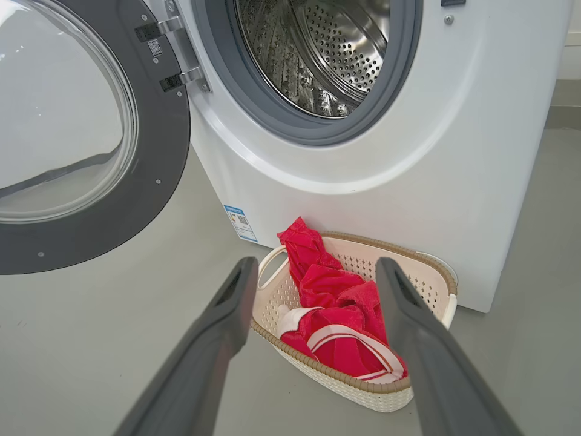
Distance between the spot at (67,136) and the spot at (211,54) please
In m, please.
The distance is about 0.255 m.
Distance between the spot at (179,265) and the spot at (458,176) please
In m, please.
The distance is about 0.751 m.
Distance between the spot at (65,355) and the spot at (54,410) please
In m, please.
The distance is about 0.139 m.
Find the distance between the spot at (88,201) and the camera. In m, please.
It's 0.495 m away.
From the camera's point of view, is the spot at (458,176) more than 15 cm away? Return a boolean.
True
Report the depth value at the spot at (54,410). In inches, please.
I'd estimate 23.4 in.
